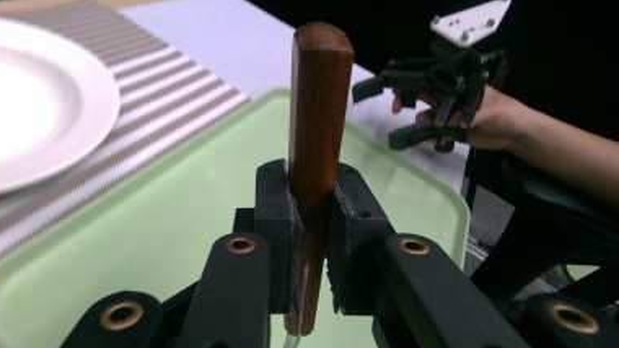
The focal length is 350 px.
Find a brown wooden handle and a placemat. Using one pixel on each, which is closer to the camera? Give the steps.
Brown wooden handle: at (323, 49), depth ~ 7.0 cm
Placemat: at (176, 98), depth ~ 38.3 cm
Comparison: 7.0 < 38.3
Closer: brown wooden handle
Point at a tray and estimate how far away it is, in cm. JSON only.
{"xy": [132, 244], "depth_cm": 24.8}
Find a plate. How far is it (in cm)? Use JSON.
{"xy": [25, 95], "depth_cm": 30.5}
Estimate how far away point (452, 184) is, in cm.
44.2
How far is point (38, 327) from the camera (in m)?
0.20
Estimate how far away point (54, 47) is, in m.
0.32
